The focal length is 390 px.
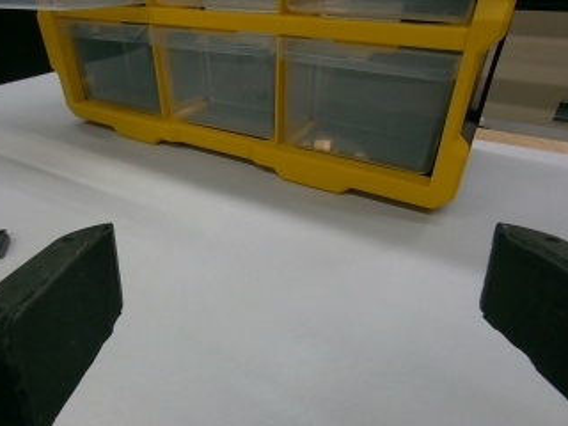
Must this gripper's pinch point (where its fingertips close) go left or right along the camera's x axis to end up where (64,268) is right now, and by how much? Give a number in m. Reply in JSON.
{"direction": "left", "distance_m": 0.043}

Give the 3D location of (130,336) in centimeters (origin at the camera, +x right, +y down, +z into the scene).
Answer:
(-7.3, 5.9, 18.0)

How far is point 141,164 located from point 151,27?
0.370ft

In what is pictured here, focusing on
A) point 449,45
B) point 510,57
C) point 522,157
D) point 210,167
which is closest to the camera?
point 449,45

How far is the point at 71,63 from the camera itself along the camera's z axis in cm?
38.0

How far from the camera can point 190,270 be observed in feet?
0.720

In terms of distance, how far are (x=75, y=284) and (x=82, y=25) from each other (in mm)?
360

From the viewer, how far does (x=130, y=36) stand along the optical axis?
32.1 centimetres

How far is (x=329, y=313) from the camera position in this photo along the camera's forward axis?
0.644 ft

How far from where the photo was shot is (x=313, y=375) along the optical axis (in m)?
0.167

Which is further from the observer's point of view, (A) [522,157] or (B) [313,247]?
(A) [522,157]

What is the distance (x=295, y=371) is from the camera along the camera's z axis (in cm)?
16.7

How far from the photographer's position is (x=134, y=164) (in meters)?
0.331

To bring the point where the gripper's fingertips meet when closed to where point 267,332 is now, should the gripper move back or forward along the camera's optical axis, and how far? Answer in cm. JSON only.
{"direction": "forward", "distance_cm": 7.2}

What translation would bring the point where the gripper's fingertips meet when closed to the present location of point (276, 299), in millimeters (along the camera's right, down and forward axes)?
(-8, 39, 90)

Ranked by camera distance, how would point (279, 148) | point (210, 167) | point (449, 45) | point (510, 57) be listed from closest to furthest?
point (449, 45) → point (279, 148) → point (210, 167) → point (510, 57)

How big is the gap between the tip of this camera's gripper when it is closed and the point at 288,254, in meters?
0.123

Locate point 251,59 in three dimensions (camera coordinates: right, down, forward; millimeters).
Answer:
(-25, -117, 293)

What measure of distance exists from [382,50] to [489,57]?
0.068 m

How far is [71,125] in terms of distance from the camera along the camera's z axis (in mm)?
410

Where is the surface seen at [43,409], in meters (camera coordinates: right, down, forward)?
(-0.040, 0.033, 0.062)

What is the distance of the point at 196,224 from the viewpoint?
259 mm

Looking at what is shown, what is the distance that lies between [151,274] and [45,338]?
0.159 metres

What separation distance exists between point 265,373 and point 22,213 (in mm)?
215

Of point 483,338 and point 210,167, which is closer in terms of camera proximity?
point 483,338

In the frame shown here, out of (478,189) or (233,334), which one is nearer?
(233,334)

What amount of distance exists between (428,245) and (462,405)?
0.349 feet
